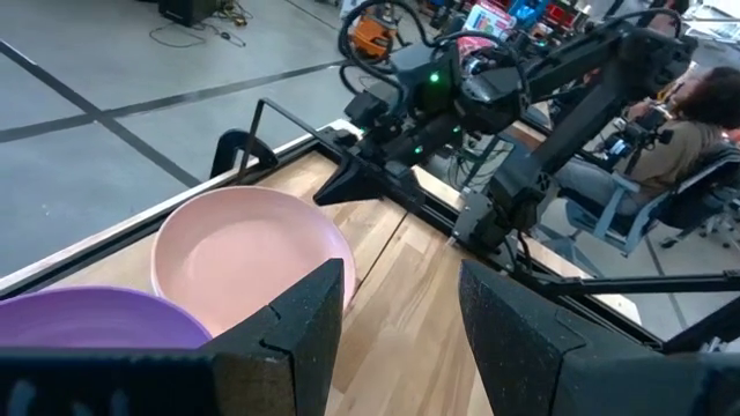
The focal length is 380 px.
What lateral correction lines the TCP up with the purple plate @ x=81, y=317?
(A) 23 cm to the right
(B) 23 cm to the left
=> B
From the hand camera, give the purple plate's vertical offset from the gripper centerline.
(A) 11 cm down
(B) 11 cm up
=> A
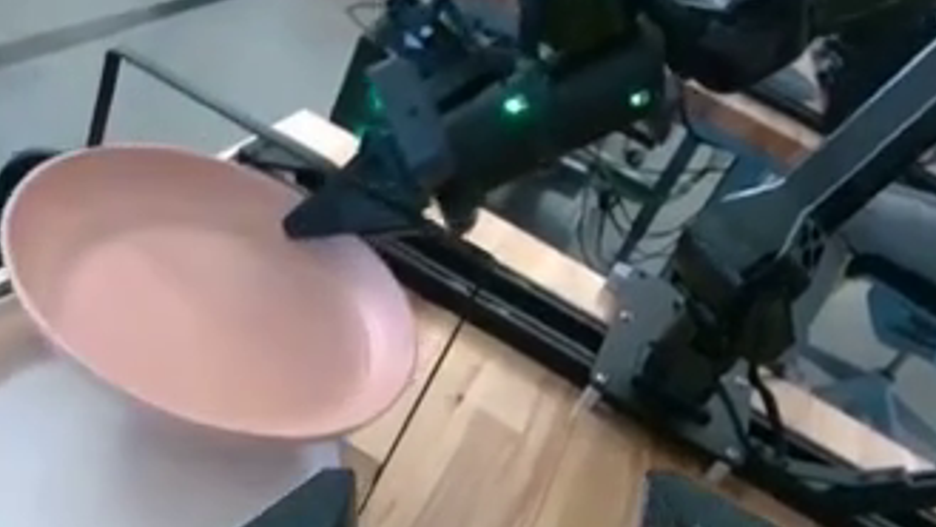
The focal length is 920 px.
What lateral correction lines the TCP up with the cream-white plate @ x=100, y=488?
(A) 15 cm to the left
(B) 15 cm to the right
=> A
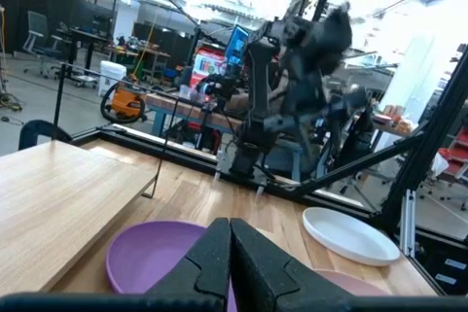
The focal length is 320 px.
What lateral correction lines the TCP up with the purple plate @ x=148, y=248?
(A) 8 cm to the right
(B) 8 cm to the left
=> B
